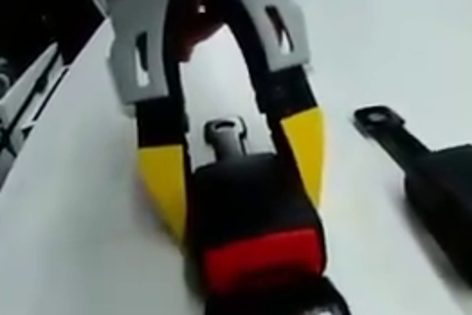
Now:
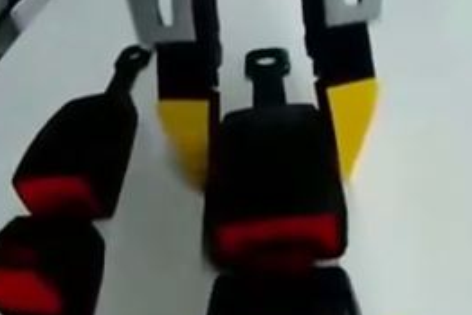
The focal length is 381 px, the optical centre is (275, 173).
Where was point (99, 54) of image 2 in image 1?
hidden
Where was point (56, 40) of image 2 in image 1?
[94, 126]
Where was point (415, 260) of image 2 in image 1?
out of view
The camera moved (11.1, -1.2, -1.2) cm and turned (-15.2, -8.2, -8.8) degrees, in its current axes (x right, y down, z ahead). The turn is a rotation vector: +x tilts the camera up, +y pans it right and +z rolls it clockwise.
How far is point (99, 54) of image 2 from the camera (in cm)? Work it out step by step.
Same point in image 1: hidden, so can't triangulate
Estimated depth: about 27.0 cm
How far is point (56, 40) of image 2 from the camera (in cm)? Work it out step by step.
Same point in image 1: (94, 126)
Lens distortion: too large to triangulate
Estimated depth: about 30.5 cm
